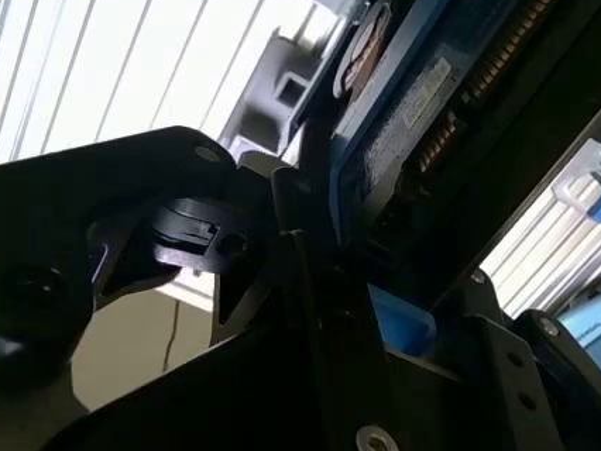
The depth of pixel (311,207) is 10.8cm.
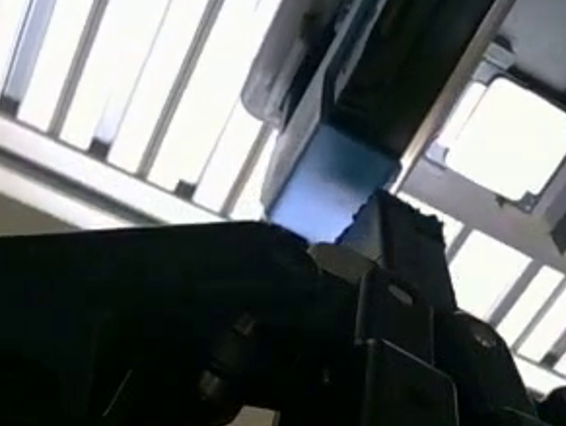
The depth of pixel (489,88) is 29.8cm.
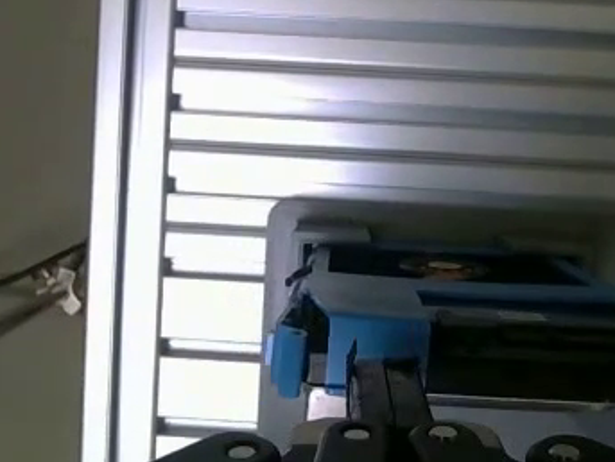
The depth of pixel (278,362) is 18.2cm.
